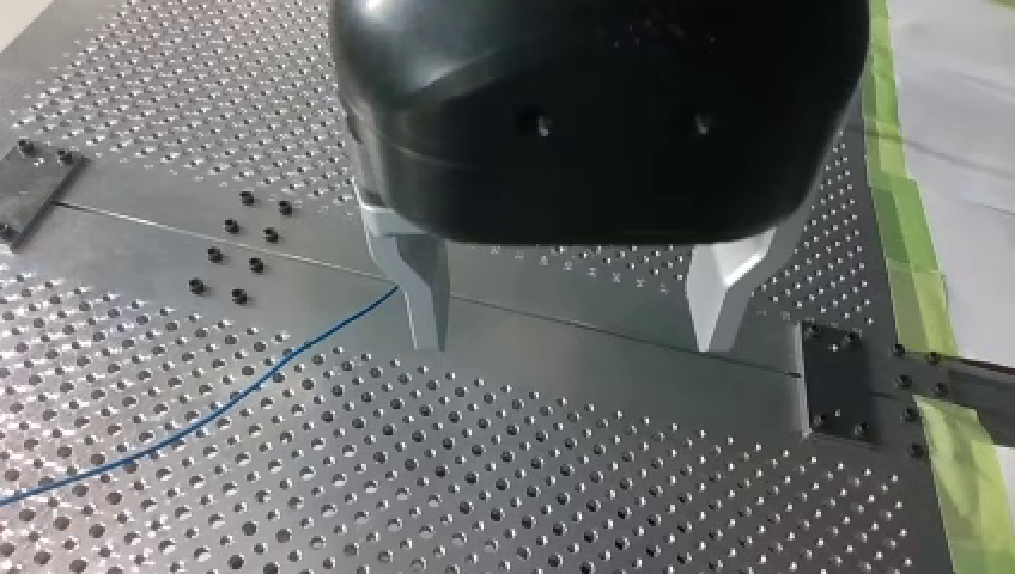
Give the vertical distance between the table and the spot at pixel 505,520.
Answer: about 0.0 cm
